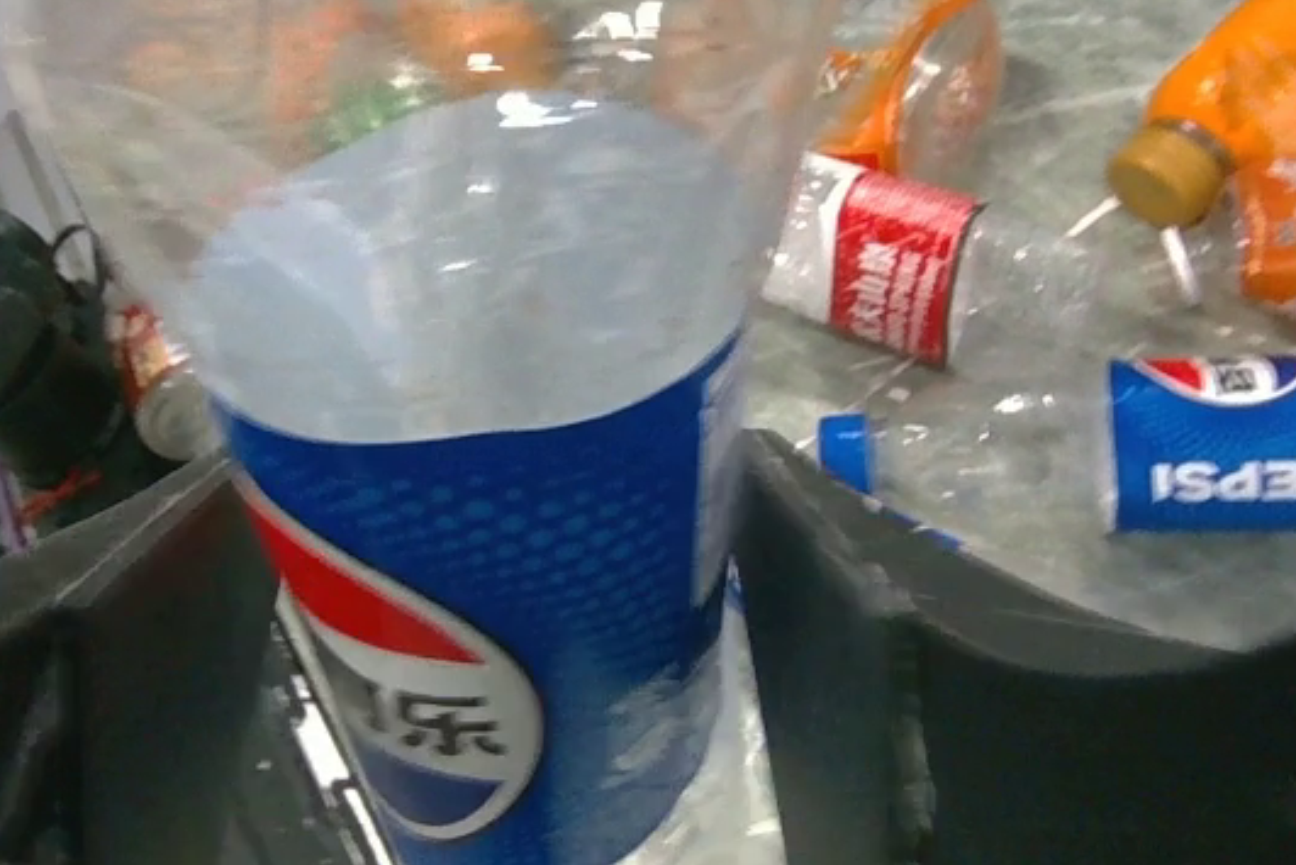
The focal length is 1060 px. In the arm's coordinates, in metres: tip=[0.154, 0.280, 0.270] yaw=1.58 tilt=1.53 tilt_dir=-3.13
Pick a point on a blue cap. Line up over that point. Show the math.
Blue cap: pixel (846, 427)
Going straight down, the gripper lands at: (768, 838)
Error right in the picture ≈ 0.049 m
Error up in the picture ≈ 0.127 m
Picture right, in the arm's axes = (cos(yaw), sin(yaw)) = (cos(1.58), sin(1.58)) = (-0.009, 1.000)
Picture up, in the arm's axes = (-sin(yaw), cos(yaw)) = (-1.000, -0.009)
Move = error right × picture right + error up × picture up = 0.049 × (-0.009, 1.000) + 0.127 × (-1.000, -0.009) = (-0.127, 0.048) m
Target = tip + move = (0.154, 0.280) + (-0.127, 0.048) = (0.027, 0.328) m
Length of the move = √((-0.127)² + 0.048²) = 0.136 m
Lined up already (within 0.02 m)? 0.136 ≥ 0.02, so no
